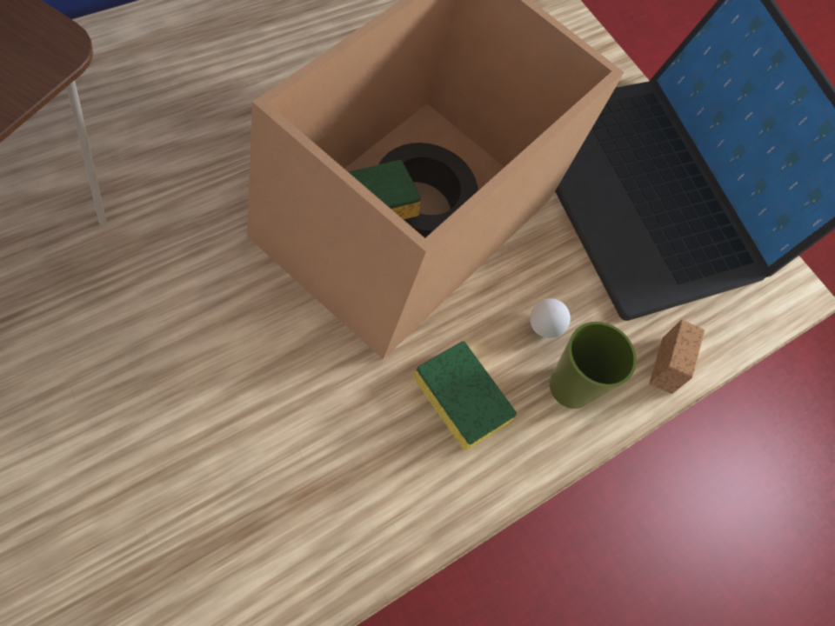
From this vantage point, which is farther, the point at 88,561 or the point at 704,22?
the point at 704,22

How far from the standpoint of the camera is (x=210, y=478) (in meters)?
0.808

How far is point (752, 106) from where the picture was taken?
39.84 inches

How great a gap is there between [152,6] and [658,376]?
735 mm

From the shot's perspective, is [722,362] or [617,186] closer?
[722,362]

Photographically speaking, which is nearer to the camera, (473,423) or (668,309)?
(473,423)

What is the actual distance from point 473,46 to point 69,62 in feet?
1.446

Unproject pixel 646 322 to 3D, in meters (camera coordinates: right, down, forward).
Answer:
(0.260, 0.010, 0.981)

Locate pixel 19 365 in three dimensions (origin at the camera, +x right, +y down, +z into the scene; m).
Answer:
(-0.377, 0.050, 0.820)

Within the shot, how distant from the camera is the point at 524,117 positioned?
96.1 centimetres

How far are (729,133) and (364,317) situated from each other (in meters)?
0.516

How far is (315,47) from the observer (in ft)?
3.504

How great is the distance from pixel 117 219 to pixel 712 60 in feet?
2.356

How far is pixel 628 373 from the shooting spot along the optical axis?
84.8 cm

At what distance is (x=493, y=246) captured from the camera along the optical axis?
948 millimetres

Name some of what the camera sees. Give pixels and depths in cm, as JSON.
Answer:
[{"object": "box", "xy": [677, 356], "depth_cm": 91.0}, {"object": "cup", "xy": [596, 362], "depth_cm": 90.9}]

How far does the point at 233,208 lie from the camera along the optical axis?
0.943 m

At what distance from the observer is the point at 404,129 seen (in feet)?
3.393
